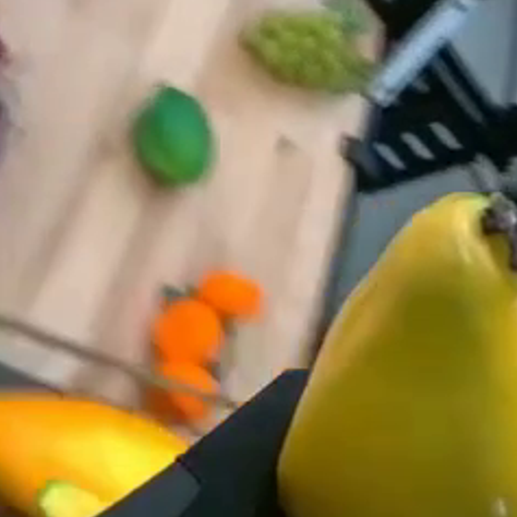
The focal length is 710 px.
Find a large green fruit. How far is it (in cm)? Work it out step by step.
Location: (175, 142)
Opposite edges: (144, 107), (206, 169)
Apparent size = √((206 - 144)² + (169 - 107)²) = 88 px
Actual size ≈ 5.6 cm
Depth = focal length · actual size / apparent size = 710 · 5.6 / 88 = 45.2 cm
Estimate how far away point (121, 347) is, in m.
0.445
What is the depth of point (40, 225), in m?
0.417
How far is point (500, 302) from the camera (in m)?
0.068
